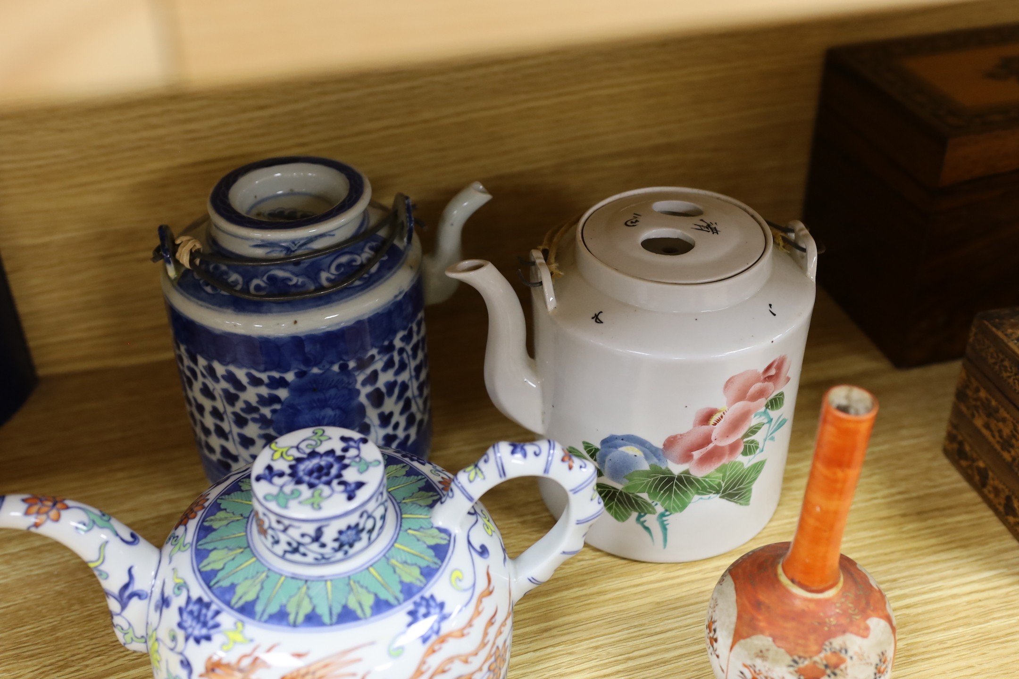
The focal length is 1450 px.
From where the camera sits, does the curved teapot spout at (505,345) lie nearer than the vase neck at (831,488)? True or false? false
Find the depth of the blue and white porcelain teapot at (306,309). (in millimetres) around 666 mm
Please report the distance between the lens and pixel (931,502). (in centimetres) around 73 cm
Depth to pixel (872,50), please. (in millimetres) around 820 mm
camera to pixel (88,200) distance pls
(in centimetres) around 77 cm
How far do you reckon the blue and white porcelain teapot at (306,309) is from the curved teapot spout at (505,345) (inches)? around 4 in
